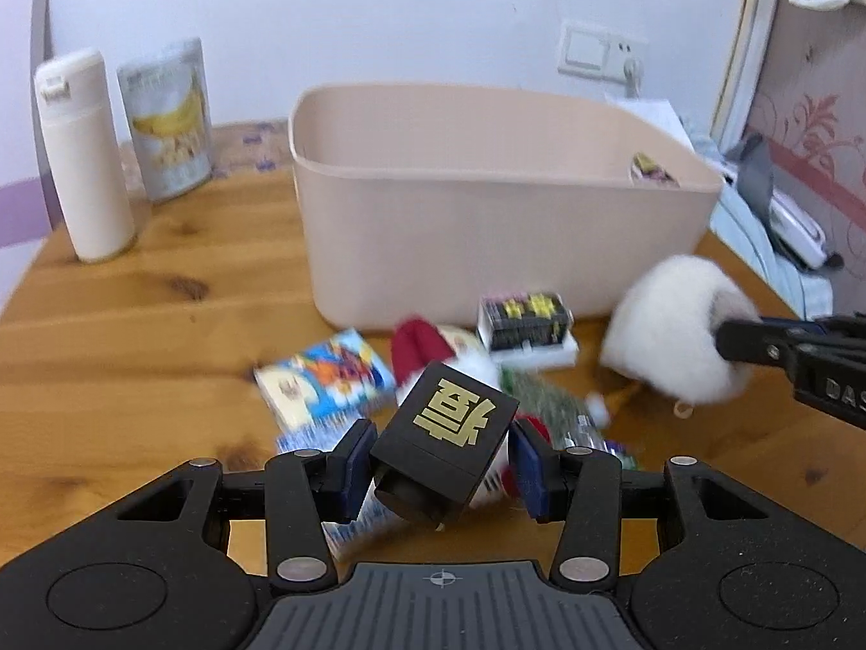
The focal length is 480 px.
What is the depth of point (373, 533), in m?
0.187
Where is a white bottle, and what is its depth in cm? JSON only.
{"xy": [72, 93], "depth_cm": 24.1}
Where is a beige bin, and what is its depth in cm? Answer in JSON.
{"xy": [439, 197], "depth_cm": 22.8}
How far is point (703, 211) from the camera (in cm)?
27.5
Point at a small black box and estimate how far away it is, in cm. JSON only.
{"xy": [436, 449], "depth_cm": 12.7}
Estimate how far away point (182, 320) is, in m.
0.293
